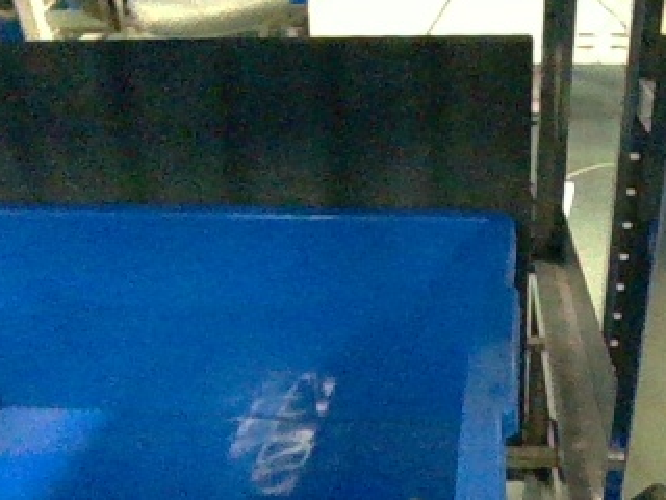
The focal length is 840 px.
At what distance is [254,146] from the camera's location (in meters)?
0.573

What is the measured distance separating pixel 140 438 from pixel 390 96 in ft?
0.995

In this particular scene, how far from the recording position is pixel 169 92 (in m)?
0.575

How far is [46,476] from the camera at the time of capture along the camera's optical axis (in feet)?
1.970

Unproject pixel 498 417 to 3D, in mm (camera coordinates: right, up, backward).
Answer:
(67, -68, -335)

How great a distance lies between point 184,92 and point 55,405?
0.878 feet

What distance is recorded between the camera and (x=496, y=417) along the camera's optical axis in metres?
0.335

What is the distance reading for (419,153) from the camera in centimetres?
54.8

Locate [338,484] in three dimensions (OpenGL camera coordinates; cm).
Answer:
(0.3, -15.7, -55.7)

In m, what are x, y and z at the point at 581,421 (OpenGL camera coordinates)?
(0.184, -0.127, -0.601)

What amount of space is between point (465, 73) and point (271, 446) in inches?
11.29

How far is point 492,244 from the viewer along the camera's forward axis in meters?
0.532

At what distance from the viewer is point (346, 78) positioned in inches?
21.42

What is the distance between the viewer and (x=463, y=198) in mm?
551

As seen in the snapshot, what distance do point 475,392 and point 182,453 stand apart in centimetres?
31.3

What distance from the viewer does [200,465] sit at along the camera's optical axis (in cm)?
59.0

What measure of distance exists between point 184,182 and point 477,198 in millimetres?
197

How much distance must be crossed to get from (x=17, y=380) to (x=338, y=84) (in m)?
0.338
